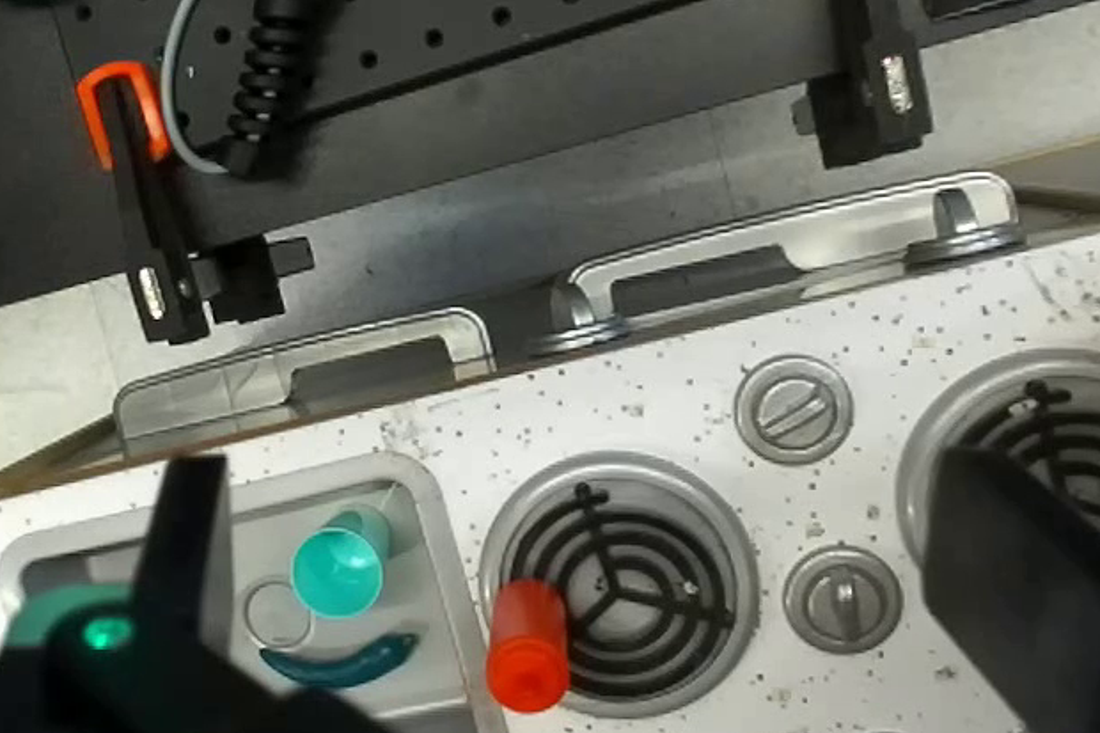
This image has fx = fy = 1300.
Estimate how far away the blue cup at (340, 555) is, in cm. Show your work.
True span: about 5.7 cm
Opposite edges: (327, 618), (351, 507)
Span in pixels = sqrt((351 - 327)^2 + (618 - 507)^2) = 114 px
Distance from the camera = focal length * true span / span in pixels = 1300 * 5.7 / 114 = 65.0 cm
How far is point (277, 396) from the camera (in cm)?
77.0
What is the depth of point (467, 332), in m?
0.755
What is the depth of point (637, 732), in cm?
64.5
